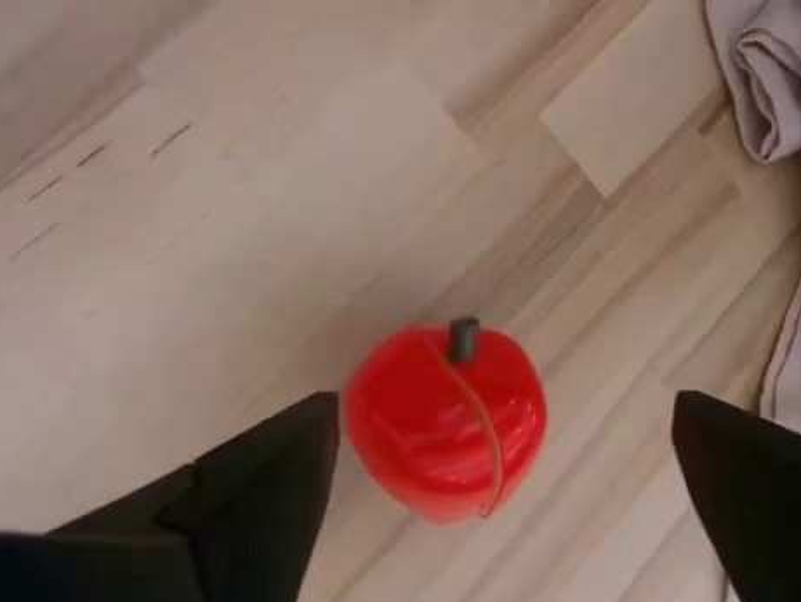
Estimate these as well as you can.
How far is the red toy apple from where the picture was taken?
15.3 cm.
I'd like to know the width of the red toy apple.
5.6 cm.
